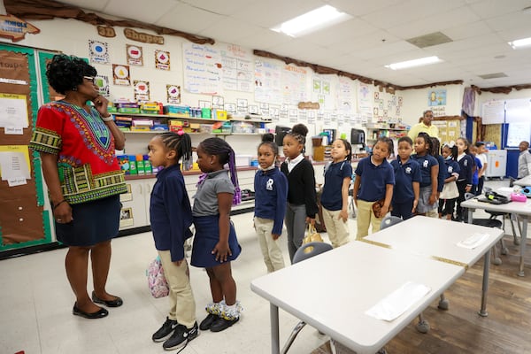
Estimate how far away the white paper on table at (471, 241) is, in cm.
158.5
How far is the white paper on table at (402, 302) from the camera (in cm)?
100.4
